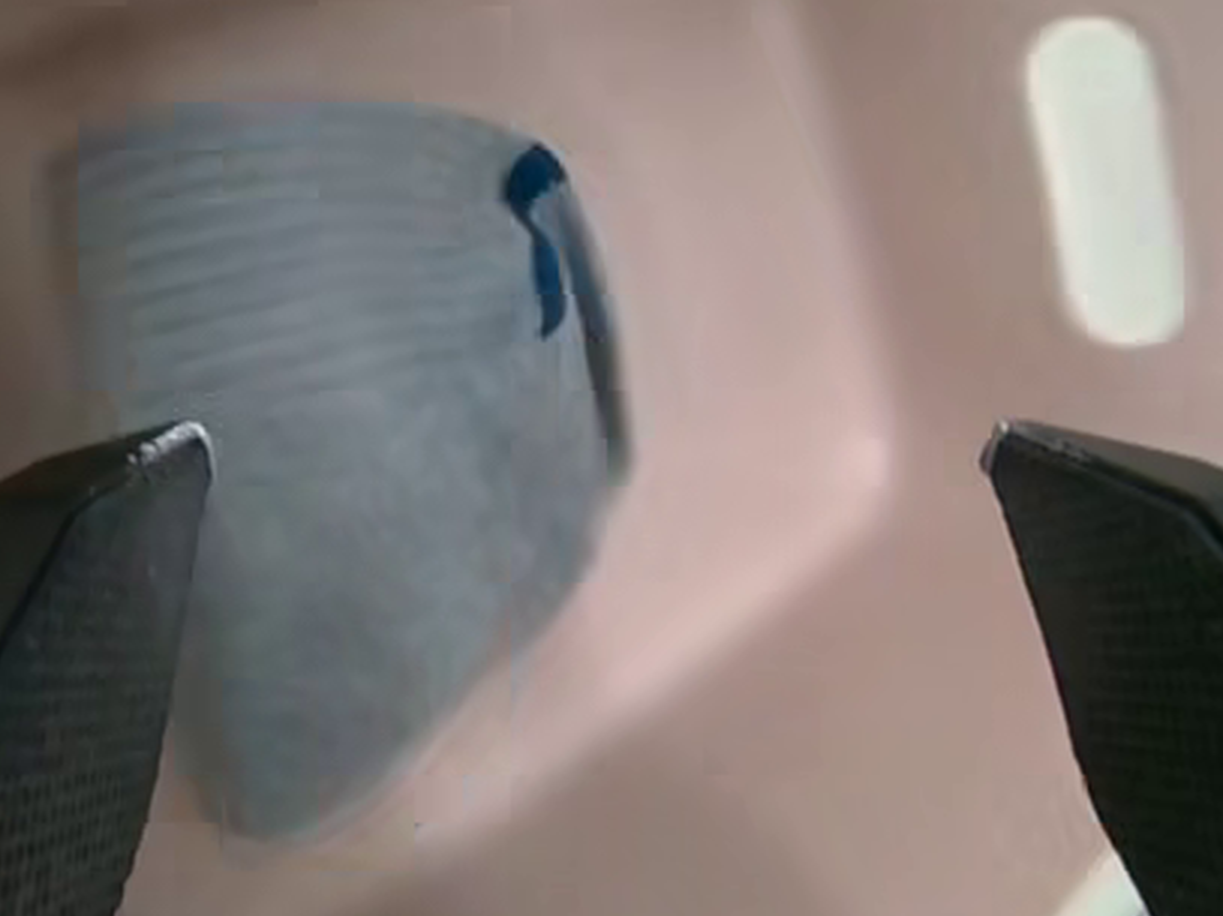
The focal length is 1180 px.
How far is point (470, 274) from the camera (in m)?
0.196
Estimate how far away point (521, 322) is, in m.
0.205
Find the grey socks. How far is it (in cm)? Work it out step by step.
Pixel: (353, 430)
Edges: (283, 102), (449, 714)
Size in pixels = sqrt((449 - 283)^2 + (714 - 102)^2) = 634 px
Physical size ≈ 10.5 cm
Depth = focal length * physical size / size in pixels = 1180 * 10.5 / 634 = 19.5 cm
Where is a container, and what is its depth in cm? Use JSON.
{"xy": [845, 190], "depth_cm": 26.9}
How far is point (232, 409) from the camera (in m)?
0.166
